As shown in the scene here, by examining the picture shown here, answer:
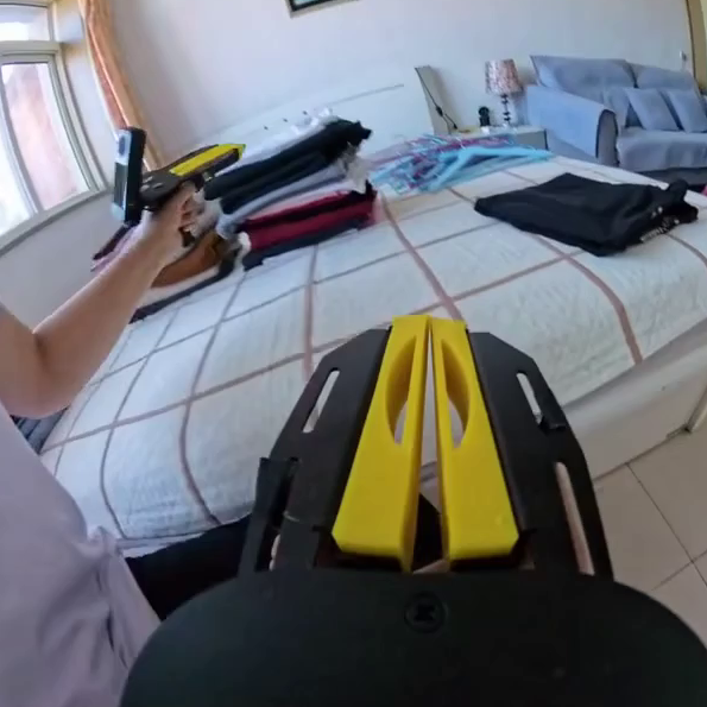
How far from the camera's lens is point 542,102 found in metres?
1.55

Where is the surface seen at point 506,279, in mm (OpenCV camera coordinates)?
(196, -99, 397)

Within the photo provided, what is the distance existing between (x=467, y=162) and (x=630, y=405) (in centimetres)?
88.7

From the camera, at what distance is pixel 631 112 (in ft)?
4.80

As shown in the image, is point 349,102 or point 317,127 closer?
point 317,127

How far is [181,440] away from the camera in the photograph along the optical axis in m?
0.41

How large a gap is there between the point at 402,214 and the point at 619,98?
2.38 metres

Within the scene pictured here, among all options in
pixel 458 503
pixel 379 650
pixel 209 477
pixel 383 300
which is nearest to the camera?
pixel 379 650

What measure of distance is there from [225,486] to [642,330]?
0.53 metres

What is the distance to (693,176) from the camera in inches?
46.69

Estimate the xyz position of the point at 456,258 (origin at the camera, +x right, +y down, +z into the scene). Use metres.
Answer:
(0.155, -0.149, 0.486)

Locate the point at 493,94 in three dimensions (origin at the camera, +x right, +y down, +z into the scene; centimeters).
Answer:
(85.6, -182.7, 178.0)

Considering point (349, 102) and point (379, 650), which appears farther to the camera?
point (349, 102)

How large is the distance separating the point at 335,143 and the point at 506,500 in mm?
735

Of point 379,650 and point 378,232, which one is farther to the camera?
point 378,232

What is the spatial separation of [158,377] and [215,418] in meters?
0.22

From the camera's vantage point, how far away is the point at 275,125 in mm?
1979

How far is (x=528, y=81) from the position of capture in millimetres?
1671

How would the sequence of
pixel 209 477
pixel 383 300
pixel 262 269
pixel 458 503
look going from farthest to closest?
1. pixel 262 269
2. pixel 383 300
3. pixel 209 477
4. pixel 458 503

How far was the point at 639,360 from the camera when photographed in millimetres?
294

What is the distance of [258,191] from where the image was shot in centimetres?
68.8

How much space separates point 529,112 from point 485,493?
2.62 m

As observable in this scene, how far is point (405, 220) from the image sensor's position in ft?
2.31
